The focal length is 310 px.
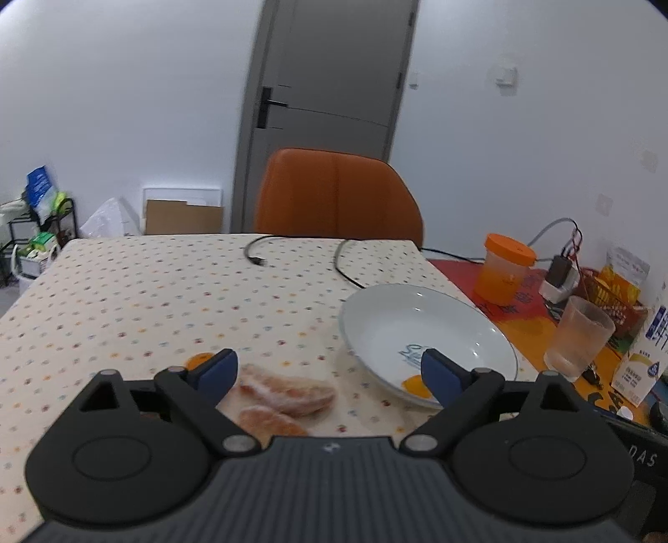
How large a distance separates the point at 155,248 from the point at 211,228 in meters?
1.228

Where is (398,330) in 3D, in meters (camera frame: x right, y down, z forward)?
(0.081, 0.062, 0.370)

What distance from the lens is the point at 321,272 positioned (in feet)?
1.587

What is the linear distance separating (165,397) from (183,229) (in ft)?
5.532

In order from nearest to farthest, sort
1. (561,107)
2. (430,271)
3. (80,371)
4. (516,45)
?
(80,371) → (430,271) → (561,107) → (516,45)

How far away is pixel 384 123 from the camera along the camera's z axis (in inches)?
65.77

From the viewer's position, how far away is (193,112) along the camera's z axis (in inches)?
53.51

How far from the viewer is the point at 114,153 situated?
1.297 metres

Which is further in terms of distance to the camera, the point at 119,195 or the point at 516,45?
the point at 119,195

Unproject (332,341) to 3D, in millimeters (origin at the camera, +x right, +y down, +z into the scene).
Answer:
(1, 70, 342)

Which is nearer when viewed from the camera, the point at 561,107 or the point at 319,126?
the point at 561,107

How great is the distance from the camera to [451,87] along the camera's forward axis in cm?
118.5

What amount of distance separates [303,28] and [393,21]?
1.811ft

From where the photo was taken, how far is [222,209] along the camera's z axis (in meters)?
1.607

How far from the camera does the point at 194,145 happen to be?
145.0 centimetres

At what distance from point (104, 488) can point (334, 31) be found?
189.8cm

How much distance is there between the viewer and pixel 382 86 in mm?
1548

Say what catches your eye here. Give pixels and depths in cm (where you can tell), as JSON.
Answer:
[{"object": "orange chair", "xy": [338, 196], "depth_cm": 78.4}, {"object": "orange fruit", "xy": [413, 385]}, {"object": "milk carton", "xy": [649, 355]}, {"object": "black cable", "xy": [257, 261]}]
